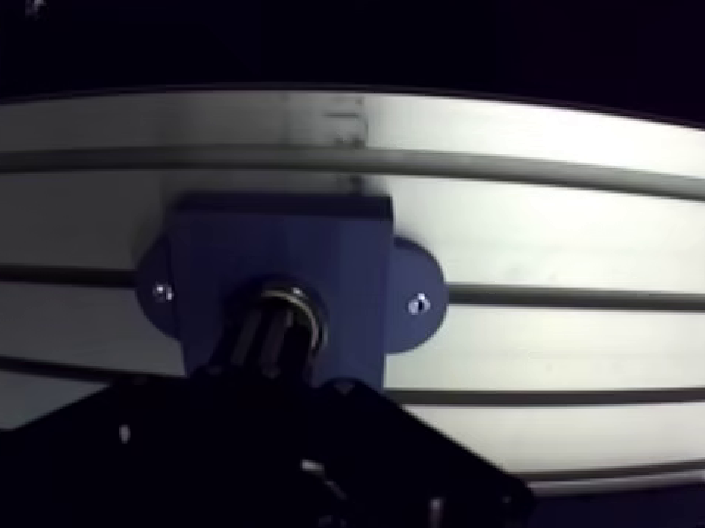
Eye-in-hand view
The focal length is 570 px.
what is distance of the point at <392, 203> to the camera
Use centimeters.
Maybe 19.9 centimeters.

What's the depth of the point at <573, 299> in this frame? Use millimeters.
Maybe 217 millimeters.

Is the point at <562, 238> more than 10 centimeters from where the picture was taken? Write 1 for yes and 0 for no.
1

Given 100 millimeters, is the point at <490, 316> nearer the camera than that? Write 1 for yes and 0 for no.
0

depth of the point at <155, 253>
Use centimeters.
Depth: 20.2 centimeters.

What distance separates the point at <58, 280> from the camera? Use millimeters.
The camera is 222 millimeters from the point at <58, 280>.

